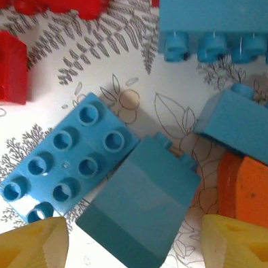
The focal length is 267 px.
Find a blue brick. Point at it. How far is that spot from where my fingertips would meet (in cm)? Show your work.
Where the fingertips would meet: at (134, 228), depth ≈ 9.3 cm
Blue brick: at (139, 205), depth ≈ 10.1 cm
Forward = object depth - fingertip depth = 10.1 - 9.3 = 0.8 cm
Right of the fingertips ≈ 0.2 cm
Down from the fingertips ≈ -0.6 cm
Straight-line distance = √(forward² + right² + down²) = √(0.8² + 0.2² + (-0.6)²) = 1.0 cm
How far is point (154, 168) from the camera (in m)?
0.109
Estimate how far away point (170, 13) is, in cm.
10.4
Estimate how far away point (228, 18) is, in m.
0.102
